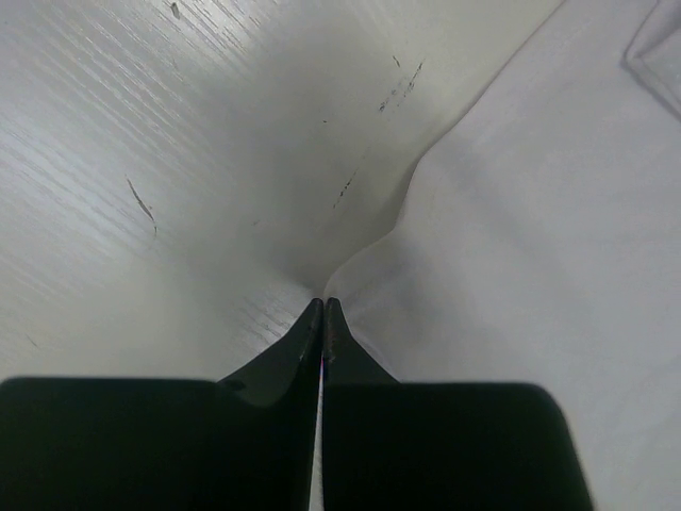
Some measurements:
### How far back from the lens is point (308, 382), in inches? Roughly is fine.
3

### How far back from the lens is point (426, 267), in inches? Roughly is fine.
6

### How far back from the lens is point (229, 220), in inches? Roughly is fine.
6

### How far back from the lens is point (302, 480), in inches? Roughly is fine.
3

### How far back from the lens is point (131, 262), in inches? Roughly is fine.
6

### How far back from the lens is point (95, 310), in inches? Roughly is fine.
6

